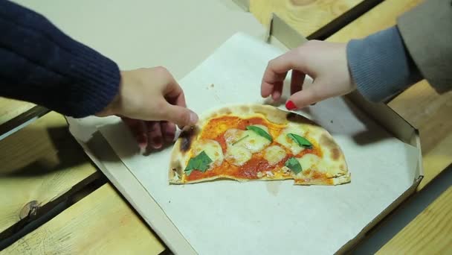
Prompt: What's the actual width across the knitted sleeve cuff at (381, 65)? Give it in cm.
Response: 9.2

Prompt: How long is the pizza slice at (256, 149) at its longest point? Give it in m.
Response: 0.264

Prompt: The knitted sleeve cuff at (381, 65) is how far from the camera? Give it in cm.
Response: 95.7

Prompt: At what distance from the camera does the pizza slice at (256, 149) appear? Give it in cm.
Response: 104.4

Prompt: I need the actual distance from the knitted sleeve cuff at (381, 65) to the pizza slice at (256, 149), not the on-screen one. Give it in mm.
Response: 231

